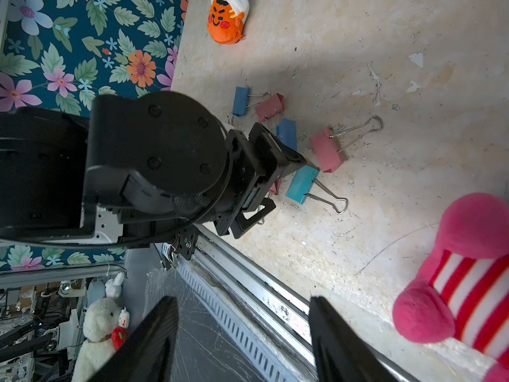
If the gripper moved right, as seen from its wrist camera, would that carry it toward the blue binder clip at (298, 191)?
yes
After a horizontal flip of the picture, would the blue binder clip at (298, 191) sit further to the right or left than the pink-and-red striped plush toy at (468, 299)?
right
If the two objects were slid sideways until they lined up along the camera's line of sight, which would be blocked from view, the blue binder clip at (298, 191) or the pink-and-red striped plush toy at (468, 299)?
the blue binder clip
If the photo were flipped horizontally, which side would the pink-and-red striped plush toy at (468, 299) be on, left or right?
left
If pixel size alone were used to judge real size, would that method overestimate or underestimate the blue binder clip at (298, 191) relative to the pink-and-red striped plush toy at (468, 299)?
underestimate
